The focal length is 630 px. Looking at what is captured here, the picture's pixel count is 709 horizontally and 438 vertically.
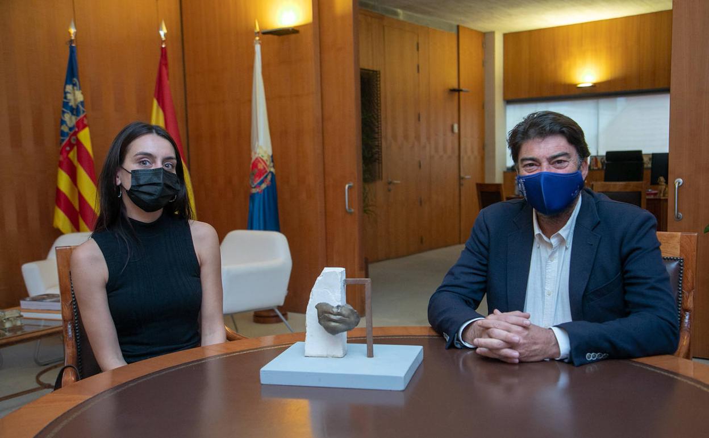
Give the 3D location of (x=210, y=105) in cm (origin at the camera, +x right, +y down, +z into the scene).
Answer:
(-128, -101, 560)

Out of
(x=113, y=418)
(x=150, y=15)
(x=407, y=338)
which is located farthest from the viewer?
(x=150, y=15)

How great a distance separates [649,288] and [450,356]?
0.54 m

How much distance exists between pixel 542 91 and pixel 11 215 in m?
8.24

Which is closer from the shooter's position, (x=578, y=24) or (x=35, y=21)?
(x=35, y=21)

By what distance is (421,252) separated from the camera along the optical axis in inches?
359

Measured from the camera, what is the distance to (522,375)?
1.34 meters

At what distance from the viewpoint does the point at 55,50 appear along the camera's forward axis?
4695 millimetres

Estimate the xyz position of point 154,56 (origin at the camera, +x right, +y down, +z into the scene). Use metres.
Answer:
(-1.72, -1.40, 5.43)

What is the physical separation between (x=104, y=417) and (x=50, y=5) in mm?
4386

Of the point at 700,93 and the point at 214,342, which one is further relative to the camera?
the point at 700,93

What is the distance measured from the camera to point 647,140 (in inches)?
379

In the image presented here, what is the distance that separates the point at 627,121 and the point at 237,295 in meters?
8.07

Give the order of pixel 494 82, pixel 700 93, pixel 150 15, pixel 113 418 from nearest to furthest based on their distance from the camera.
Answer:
pixel 113 418, pixel 700 93, pixel 150 15, pixel 494 82

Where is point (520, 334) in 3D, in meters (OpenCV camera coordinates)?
(0.37, 0.26, 1.41)

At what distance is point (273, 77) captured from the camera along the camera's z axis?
17.0 ft

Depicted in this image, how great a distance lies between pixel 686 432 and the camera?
1.03m

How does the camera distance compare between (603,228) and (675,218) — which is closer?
(603,228)

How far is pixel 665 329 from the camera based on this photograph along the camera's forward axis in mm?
1495

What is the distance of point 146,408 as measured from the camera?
120 centimetres

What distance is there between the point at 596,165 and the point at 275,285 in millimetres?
7165

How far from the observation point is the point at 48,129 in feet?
15.3

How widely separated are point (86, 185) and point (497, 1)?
5991 millimetres
